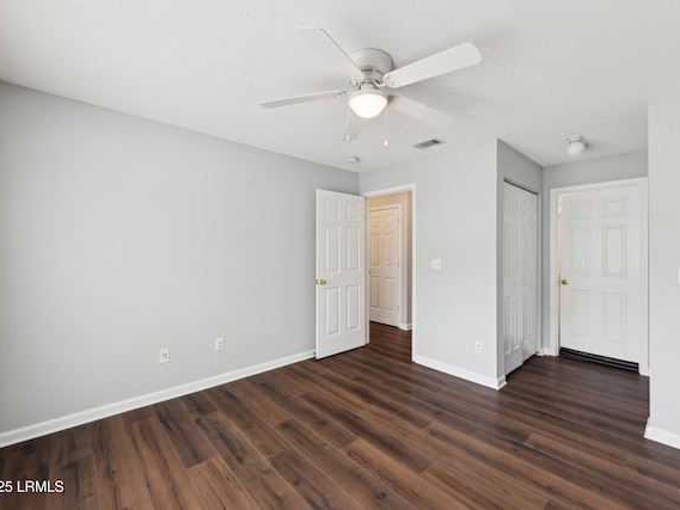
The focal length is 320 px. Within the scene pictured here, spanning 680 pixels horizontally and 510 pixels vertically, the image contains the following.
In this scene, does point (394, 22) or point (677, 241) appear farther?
point (677, 241)

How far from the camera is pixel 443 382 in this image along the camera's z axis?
3.09 m

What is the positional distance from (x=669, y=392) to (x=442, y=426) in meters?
1.49

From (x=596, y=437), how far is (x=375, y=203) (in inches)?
162

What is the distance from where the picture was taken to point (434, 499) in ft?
5.42

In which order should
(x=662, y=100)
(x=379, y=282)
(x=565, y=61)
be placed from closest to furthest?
(x=565, y=61) < (x=662, y=100) < (x=379, y=282)

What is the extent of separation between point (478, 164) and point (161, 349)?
3.33 meters

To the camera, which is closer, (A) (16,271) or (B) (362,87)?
(B) (362,87)

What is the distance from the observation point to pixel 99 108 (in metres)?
2.49

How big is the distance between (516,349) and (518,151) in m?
2.12

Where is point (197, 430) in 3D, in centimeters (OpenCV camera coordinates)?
(-102, 126, 234)

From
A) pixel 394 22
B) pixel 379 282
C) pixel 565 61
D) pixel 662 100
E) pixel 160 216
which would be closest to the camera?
pixel 394 22

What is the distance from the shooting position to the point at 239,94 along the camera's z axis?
7.31 feet

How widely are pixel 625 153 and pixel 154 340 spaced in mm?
4942

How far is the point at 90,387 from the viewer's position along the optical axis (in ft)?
8.09

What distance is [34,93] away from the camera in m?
2.25

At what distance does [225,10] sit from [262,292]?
2.49 meters

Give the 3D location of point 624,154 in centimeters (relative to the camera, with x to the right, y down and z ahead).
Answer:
(303, -107, 329)

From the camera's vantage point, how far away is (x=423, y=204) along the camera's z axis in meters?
3.56

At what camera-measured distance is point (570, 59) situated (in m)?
1.72

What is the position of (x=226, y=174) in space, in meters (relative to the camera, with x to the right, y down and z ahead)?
(-1.09, -0.78, 3.15)

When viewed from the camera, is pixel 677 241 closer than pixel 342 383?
Yes

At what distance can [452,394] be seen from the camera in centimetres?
284
